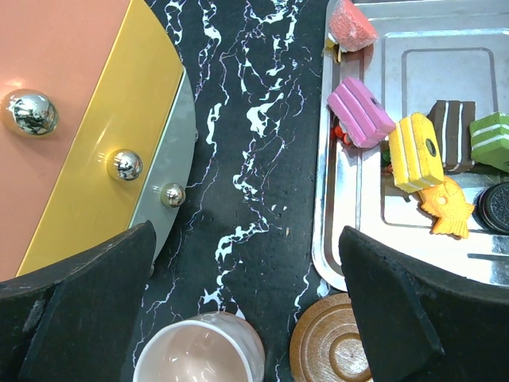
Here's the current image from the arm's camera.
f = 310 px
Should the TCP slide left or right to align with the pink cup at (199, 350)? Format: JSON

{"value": "left"}

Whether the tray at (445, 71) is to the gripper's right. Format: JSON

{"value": true}

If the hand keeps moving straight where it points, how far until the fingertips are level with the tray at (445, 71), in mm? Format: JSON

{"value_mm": 230}

